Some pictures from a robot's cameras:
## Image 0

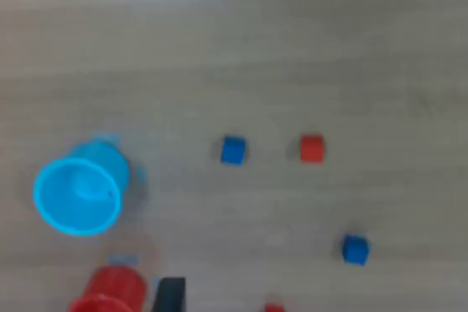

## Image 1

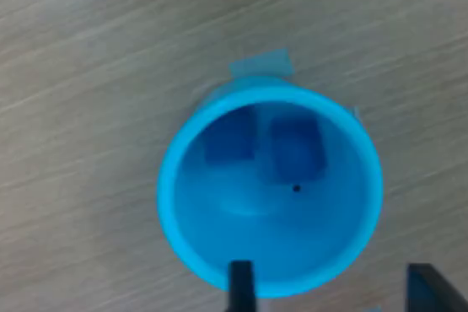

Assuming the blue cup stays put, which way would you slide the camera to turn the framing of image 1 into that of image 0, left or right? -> right
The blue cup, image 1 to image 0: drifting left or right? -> left
